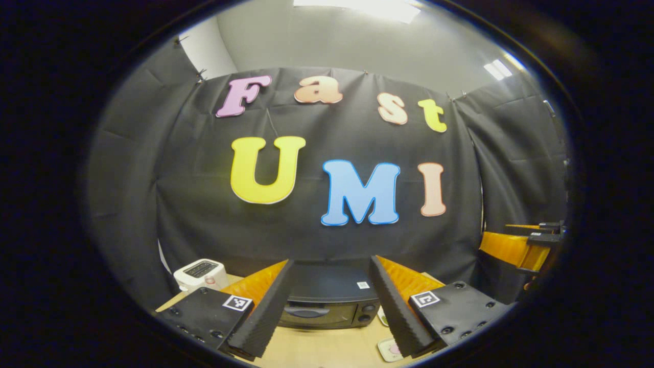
distance camera the surface at [255, 234]
Answer in a sentence.
Answer:
The depth is 0.645 metres.
Which is farther out, the surface at [272, 288] or the surface at [355, 170]? Answer in a sentence.
Answer:
My answer is the surface at [355, 170].
How far off is the surface at [358, 240] from whoever took this picture? Answer in a sentence.
Answer:
The depth is 0.684 metres.
what is distance of the surface at [307, 229] to the camera
Tell me briefly.
Answer:
About 0.670 metres from the camera.
Find the distance between the surface at [297, 80] and the camera. Answer in a sentence.
Answer:
Its depth is about 0.718 metres.
How far away does the surface at [411, 146] sit from the point where this was shot? Answer in a sentence.
Answer:
I'd estimate 0.739 metres.
I want to know how far the surface at [307, 229] is from the surface at [358, 240]. Tell me briefly.
Answer:
0.233 metres or so.
